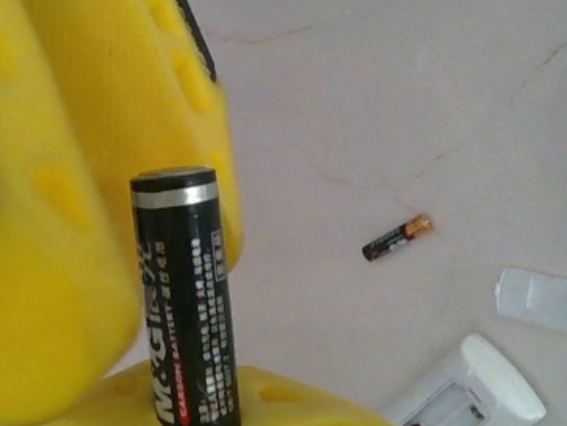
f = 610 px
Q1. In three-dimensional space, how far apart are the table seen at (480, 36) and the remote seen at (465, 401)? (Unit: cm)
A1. Approximately 19.2 cm

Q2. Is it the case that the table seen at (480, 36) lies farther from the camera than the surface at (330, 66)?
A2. No

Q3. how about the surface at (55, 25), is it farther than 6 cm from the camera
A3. Yes

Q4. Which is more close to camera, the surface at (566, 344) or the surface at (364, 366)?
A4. The surface at (566, 344)

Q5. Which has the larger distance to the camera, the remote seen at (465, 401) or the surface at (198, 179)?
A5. The remote seen at (465, 401)

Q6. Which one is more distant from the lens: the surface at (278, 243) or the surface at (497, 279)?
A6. The surface at (278, 243)

